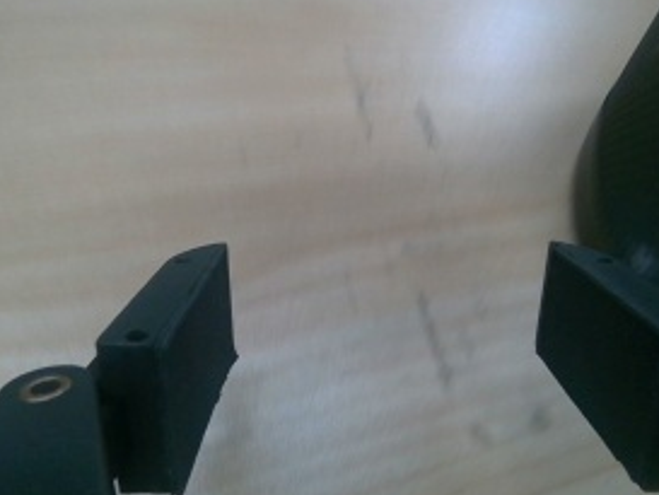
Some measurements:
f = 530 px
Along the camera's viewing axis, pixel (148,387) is 7 cm out.
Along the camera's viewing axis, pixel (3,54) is 19 cm out.
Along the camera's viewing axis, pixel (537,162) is 18 cm out.
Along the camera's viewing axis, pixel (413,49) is 20 cm out.
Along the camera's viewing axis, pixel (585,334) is 9 cm out.
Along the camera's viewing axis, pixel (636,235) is 16 cm out.
